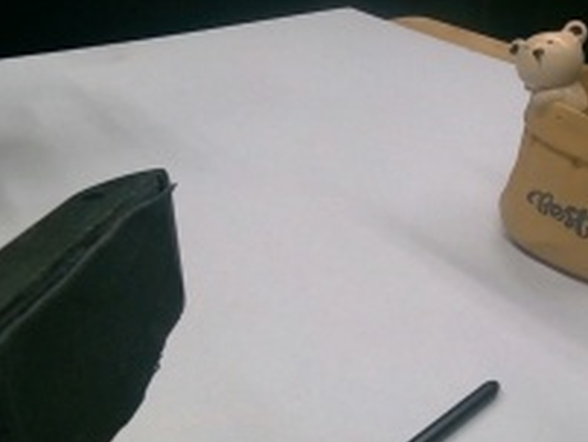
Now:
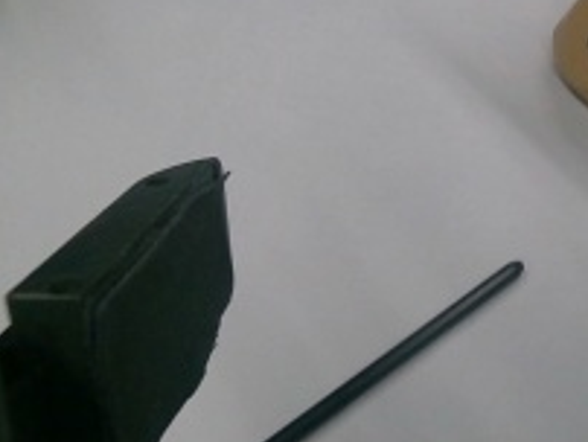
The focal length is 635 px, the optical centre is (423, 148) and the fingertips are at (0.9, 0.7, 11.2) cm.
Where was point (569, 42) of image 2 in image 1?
[512, 205]
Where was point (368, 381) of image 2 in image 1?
out of view
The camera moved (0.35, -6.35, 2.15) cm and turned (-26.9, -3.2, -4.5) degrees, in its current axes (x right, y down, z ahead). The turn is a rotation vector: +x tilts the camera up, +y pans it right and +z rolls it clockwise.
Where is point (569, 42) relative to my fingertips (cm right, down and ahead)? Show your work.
Same point in image 1: (512, 205)
Lens distortion: small
With the camera's turn undone = (512, 205) rotated by (26.9, 3.2, 4.5) degrees = (564, -97)
Parallax in y = -97 − 42 = -139 px
Pixels from centre = -97 − 148 = -245 px
Depth = (focal length × move down − pixels from centre × move ahead) ÷ parallax = (635 × (-6.35) − (-245) × 2.15) ÷ (-139) = (-4032.25 − (-526.75)) ÷ (-139) = -3505.5 ÷ (-139) = 25.2 cm
Right of the camera = (x − centre x) × depth ÷ focal length = (569 − 423) × 25.2 ÷ 635 = 5.8 cm
Down from the camera = (y − centre y) × depth ÷ focal length = (42 − 148) × 25.2 ÷ 635 = -4.2 cm
Offset = (right, down, depth) − fingertips = (5.8, -4.2, 25.2) − (0.9, 0.7, 11.2) = (4.9, -4.9, 14.0) cm
Would closing now pinch that exact spot? no
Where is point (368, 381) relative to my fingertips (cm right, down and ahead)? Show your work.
Same point in image 1: out of view, so can't triangulate
Estimated depth ≈ 18.8 cm
Right of the camera = (x − centre x) × depth ÷ focal length = (368 − 423) × 18.8 ÷ 635 = -1.6 cm
Down from the camera = (y − centre y) × depth ÷ focal length = (381 − 148) × 18.8 ÷ 635 = 6.9 cm
Offset = (right, down, depth) − fingertips = (-1.6, 6.9, 18.8) − (0.9, 0.7, 11.2) = (-2.5, 6.2, 7.6) cm
Would closing now pinch that exact spot? no
